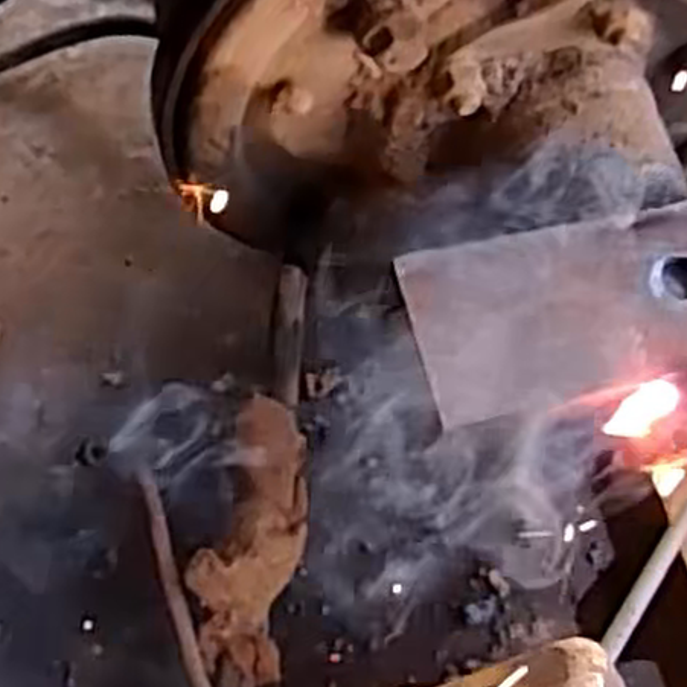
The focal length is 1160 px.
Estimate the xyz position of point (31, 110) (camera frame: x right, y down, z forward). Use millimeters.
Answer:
(-178, -134, 676)

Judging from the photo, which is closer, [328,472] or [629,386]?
[629,386]

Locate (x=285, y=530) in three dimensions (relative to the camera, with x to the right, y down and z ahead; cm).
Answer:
(-2.5, 8.1, 50.6)

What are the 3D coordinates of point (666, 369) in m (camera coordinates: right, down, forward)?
(0.109, 0.009, 0.387)

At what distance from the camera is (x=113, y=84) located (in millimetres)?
677

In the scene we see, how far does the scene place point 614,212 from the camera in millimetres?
410

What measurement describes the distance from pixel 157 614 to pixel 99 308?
0.166 m

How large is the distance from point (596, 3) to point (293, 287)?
0.176 m

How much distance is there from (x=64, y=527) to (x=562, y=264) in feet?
0.999

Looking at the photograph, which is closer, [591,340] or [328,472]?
[591,340]

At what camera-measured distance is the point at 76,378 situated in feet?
1.996

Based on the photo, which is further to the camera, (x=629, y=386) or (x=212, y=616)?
(x=212, y=616)

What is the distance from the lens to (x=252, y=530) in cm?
50.2

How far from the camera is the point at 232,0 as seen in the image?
387mm

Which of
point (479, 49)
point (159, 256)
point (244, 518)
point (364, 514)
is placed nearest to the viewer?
point (479, 49)

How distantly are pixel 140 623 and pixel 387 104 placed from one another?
0.903ft

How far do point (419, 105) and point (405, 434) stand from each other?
195 mm

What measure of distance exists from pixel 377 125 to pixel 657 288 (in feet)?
0.435

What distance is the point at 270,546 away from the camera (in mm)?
499

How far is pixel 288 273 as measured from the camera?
50.4 centimetres

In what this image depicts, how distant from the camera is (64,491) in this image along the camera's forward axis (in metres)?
0.587

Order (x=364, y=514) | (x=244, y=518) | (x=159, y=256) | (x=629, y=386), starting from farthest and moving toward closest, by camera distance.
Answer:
(x=159, y=256) > (x=364, y=514) > (x=244, y=518) > (x=629, y=386)

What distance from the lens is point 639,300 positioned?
0.395 metres
